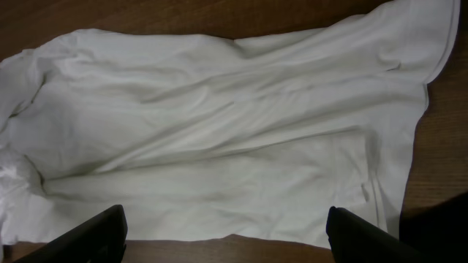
gripper pushed 200 millimeters where it points... still short of the white garment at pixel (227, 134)? Return a boolean.
false
How far must the arm move sideways so the gripper is aligned with the white garment?
Maybe 6 millimeters left.
